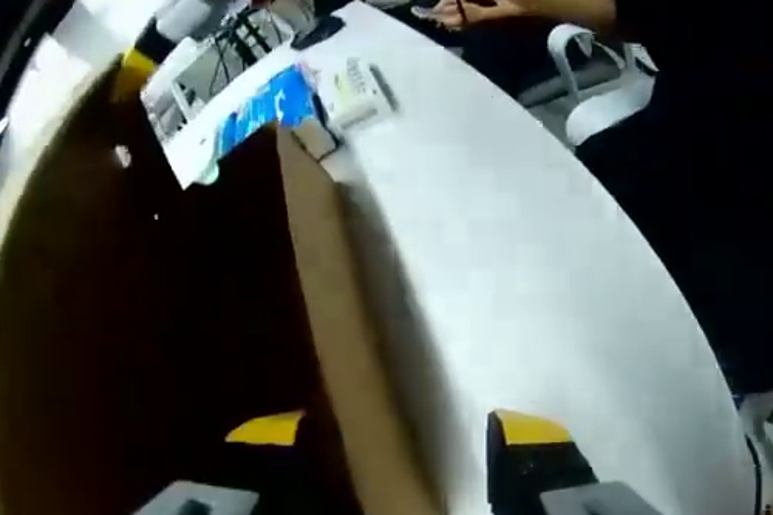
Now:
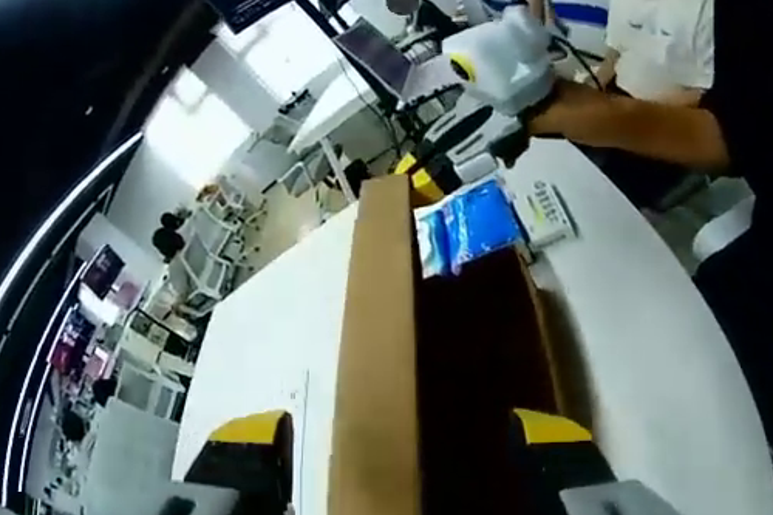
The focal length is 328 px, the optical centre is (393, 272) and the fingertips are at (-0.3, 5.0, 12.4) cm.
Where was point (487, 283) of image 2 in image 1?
[252, 180]
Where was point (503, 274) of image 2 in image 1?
[264, 163]
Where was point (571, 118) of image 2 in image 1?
out of view
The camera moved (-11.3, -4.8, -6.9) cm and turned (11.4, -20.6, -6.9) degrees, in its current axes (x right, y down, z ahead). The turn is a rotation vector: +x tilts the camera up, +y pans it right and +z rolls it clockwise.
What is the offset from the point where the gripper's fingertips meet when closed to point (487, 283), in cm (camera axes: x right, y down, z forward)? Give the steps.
In image 1: (252, 180)
Lens distortion: too large to triangulate
Estimated depth: about 34.1 cm
Right of the camera: about 10.1 cm
Down from the camera: about 1.2 cm
From the fingertips = (right, down, depth) - fingertips = (10.1, 1.2, 34.1) - (-0.3, 5.0, 12.4) = (10.4, -3.8, 21.7) cm
Between the fingers? no
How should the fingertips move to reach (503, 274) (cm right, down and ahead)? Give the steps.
In image 1: (264, 163)
Lens distortion: too large to triangulate
Estimated depth: about 33.0 cm
Right of the camera: about 11.5 cm
Down from the camera: about 0.2 cm
From the fingertips = (right, down, depth) - fingertips = (11.5, 0.2, 33.0) - (-0.3, 5.0, 12.4) = (11.8, -4.8, 20.6) cm
Between the fingers? no
